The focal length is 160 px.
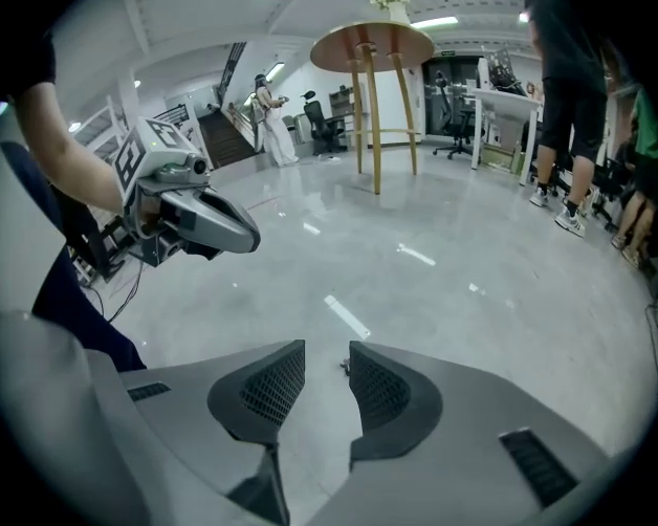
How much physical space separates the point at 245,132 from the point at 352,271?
6153mm

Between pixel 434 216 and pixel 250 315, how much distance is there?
2.012ft

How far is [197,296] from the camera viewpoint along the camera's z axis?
35.1cm

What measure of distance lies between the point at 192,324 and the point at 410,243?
57.2 centimetres

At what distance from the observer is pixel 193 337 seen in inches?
10.17

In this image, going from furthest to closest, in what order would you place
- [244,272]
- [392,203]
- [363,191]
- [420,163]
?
[420,163] > [363,191] > [392,203] > [244,272]

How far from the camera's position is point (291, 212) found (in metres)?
0.657

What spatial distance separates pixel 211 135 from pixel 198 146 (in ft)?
4.491

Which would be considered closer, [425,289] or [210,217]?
[210,217]

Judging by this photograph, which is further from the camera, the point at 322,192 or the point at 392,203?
the point at 322,192

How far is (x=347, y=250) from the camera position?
0.401m

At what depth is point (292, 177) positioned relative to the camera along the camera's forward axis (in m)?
1.325

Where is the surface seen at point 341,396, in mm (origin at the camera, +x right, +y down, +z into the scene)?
(16, 178, 175)

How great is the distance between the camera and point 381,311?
261 mm

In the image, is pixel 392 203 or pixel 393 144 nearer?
pixel 392 203

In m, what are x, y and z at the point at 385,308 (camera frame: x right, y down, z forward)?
(0.099, 0.080, 0.265)

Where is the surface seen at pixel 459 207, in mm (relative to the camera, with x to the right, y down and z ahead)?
(518, -219, 509)

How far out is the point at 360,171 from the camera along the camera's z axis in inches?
42.01

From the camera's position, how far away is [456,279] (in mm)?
282

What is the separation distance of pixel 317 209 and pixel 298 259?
31.9 cm

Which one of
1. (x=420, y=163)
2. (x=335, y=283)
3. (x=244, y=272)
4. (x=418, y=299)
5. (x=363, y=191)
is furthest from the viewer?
(x=420, y=163)

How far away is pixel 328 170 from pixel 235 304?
4.577 ft

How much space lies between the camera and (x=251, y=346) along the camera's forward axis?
0.242 metres
